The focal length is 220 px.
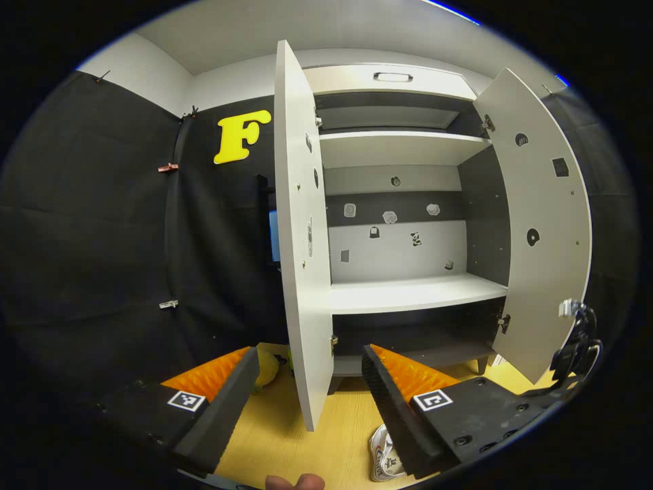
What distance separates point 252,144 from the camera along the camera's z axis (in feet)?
2.751

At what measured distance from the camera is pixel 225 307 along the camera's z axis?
0.864 metres

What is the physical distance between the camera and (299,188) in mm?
258

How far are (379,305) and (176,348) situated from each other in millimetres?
931

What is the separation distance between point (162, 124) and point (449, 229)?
1.423m

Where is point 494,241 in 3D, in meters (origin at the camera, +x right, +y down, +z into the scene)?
(0.478, -0.011, 0.483)

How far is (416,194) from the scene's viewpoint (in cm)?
68.2

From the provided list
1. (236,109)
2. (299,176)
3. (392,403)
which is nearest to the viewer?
(392,403)

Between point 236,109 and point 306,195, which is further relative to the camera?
point 236,109

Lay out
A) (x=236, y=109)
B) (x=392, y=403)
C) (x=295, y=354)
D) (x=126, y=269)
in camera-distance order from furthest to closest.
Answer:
(x=236, y=109) > (x=126, y=269) > (x=295, y=354) > (x=392, y=403)

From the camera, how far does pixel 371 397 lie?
17.76 inches

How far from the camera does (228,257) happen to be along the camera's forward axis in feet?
2.810

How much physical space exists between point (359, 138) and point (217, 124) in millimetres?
837

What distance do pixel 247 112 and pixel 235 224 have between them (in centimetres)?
65.3

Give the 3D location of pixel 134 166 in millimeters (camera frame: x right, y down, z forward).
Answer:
(-814, -394, 598)

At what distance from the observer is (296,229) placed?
0.238m

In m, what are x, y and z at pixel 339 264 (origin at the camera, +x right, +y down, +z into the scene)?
(0.043, 0.074, 0.729)

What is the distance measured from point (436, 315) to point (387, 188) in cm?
53.7

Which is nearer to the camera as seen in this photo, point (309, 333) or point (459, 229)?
point (309, 333)

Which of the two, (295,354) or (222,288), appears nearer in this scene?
(295,354)

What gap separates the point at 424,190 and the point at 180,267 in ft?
3.423

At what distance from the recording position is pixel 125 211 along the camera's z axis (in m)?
0.575

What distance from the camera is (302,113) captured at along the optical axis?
302 millimetres
